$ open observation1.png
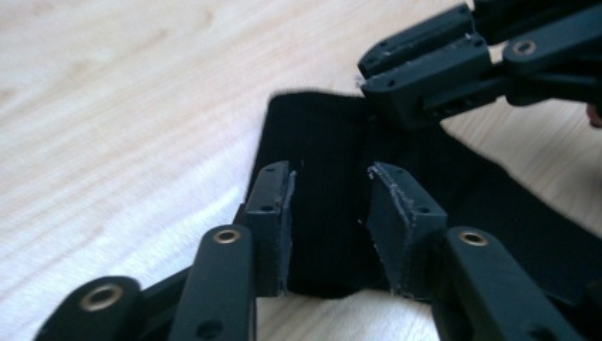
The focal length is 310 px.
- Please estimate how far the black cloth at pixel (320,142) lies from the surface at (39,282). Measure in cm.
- 11.6 centimetres
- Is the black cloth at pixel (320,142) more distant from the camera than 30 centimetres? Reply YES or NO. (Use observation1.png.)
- NO
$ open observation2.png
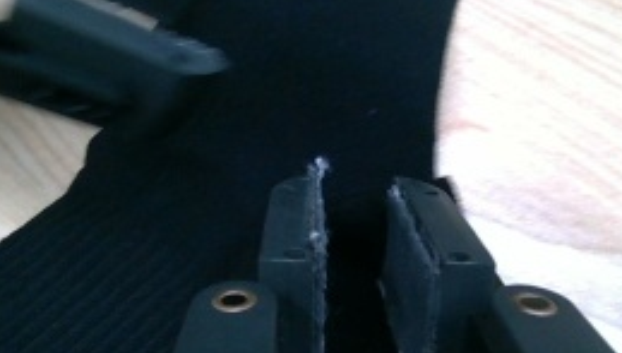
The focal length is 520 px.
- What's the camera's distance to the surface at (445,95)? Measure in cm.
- 14.2 centimetres
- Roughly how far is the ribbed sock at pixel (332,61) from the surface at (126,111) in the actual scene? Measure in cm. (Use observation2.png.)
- 6.3 centimetres
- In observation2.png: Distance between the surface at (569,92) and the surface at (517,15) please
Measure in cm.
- 3.0 centimetres
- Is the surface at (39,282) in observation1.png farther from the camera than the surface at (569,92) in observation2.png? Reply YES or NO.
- NO
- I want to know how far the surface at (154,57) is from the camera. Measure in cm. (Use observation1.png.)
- 17.7 centimetres
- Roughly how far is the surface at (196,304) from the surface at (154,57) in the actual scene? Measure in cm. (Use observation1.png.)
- 16.8 centimetres
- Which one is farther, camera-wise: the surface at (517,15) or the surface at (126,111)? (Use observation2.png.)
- the surface at (517,15)
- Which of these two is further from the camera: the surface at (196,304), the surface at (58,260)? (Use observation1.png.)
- the surface at (58,260)
